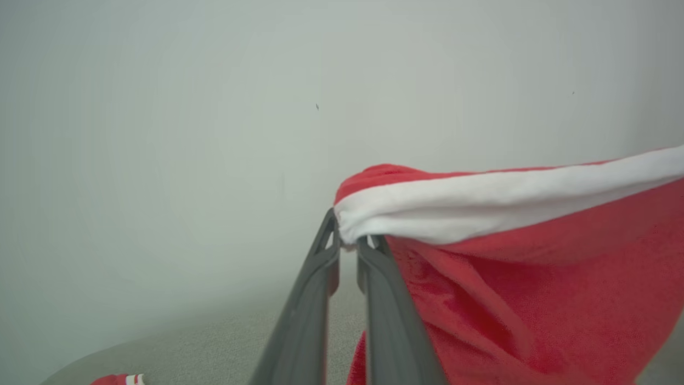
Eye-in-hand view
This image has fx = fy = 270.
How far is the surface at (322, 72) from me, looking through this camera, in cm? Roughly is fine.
Looks like 41 centimetres.
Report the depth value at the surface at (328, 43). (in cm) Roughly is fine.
40 centimetres or so.
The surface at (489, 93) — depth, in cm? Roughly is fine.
The depth is 49 centimetres.
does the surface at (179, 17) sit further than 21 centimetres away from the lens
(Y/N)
Y
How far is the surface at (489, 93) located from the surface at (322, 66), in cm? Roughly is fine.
Straight line: 31 centimetres.
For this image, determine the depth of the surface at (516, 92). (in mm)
499 millimetres, roughly.
